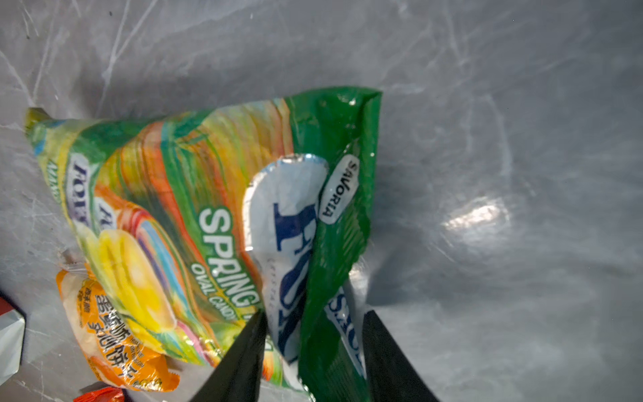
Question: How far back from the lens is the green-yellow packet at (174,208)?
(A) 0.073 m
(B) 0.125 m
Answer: A

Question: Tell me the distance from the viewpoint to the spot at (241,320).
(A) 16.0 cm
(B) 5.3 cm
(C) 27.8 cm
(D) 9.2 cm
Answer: D

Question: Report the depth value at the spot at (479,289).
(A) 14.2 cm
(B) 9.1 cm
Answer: B

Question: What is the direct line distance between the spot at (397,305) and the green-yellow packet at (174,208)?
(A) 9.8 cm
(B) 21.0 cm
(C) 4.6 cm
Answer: A

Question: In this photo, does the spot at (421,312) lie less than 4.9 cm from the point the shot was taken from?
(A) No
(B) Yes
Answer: A

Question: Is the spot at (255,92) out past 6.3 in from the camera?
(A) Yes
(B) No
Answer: B

